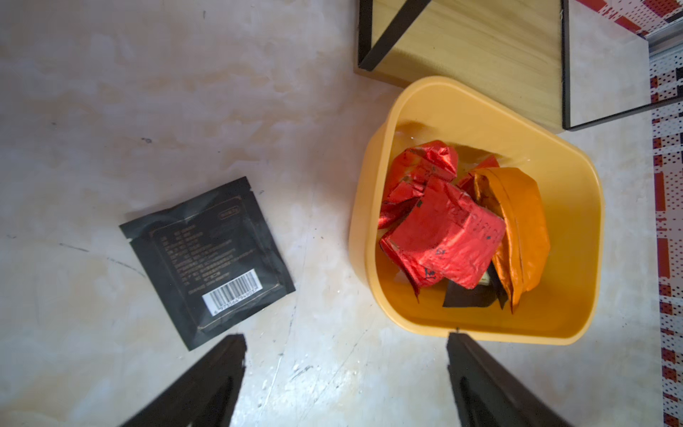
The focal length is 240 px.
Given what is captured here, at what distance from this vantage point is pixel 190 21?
16.9 cm

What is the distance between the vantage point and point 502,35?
0.882 feet

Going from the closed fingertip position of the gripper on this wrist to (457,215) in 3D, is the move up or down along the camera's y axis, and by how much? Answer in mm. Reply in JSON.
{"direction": "up", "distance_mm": 48}

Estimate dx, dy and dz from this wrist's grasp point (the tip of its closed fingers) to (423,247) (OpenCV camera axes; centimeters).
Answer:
(5.4, -2.7, 6.7)

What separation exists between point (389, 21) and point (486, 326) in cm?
25.6

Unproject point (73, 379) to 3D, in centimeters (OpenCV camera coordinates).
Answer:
(-16.1, 9.4, 14.2)

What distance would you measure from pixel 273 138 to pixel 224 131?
0.034 meters

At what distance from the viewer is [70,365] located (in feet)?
0.464

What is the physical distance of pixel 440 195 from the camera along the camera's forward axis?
163mm

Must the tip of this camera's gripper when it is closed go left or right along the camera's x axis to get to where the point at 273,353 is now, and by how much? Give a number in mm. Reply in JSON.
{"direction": "left", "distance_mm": 54}

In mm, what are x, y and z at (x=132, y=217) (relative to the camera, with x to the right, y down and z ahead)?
(-136, 4, 154)

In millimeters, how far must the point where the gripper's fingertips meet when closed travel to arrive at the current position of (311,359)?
117

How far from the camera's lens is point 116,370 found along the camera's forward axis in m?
0.149

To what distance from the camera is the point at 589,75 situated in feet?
1.140

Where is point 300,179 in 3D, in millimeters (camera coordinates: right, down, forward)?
(-35, -24, 193)

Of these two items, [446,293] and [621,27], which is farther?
[621,27]

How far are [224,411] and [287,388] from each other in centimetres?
11.8

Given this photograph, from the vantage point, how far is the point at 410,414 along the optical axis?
0.223 metres

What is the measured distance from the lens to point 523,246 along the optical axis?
0.208 meters

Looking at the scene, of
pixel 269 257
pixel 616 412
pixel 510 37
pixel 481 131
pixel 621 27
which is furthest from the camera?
pixel 621 27

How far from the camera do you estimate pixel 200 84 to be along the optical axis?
0.558ft

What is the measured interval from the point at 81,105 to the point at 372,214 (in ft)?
0.621

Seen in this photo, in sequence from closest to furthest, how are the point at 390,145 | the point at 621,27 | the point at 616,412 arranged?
the point at 390,145
the point at 616,412
the point at 621,27

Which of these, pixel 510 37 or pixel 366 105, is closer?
pixel 366 105

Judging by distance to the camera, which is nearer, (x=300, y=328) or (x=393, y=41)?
(x=393, y=41)

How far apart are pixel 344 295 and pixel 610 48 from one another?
540 millimetres

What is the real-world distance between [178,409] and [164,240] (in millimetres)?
123
